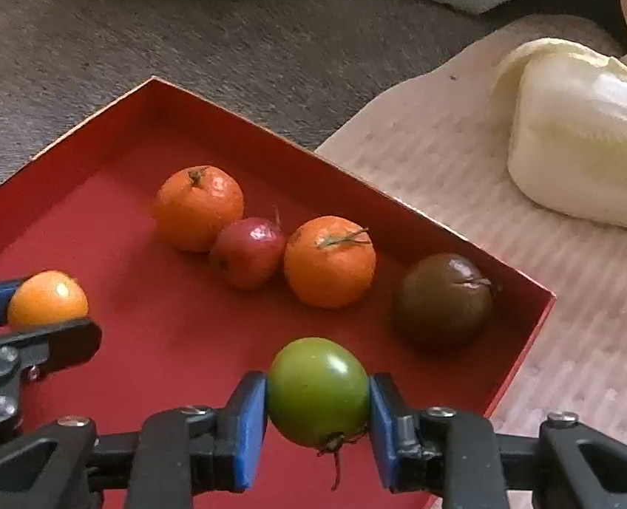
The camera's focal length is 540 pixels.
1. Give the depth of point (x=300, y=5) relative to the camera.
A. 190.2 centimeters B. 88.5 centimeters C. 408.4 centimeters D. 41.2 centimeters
D
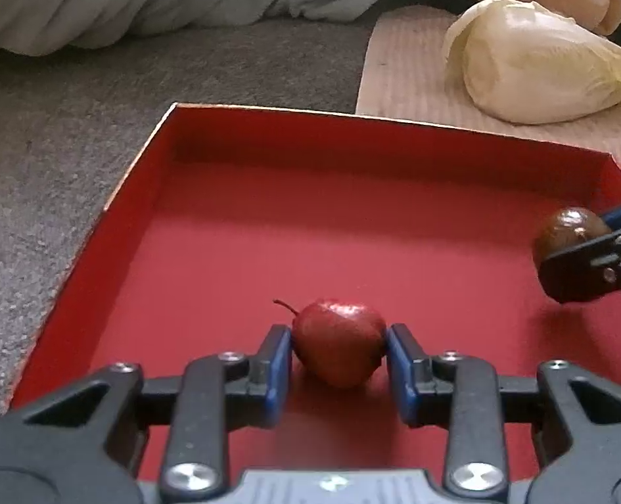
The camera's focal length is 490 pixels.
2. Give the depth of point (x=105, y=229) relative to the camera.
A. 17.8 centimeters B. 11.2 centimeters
A
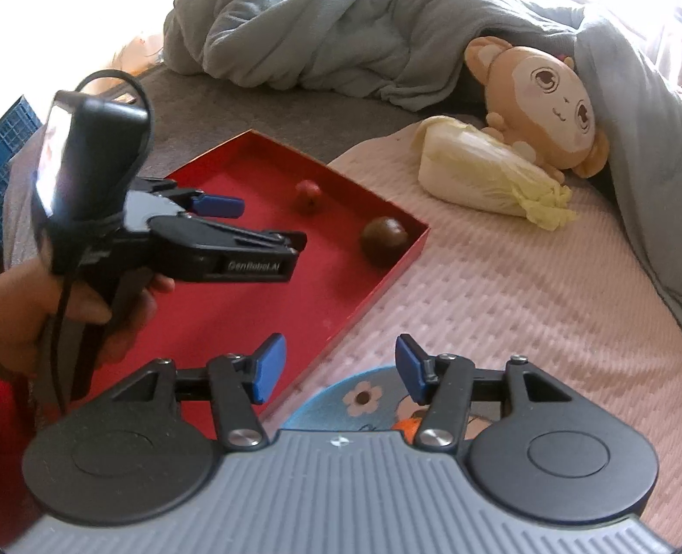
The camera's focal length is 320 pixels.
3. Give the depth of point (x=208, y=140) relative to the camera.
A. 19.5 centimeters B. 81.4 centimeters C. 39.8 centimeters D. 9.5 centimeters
C
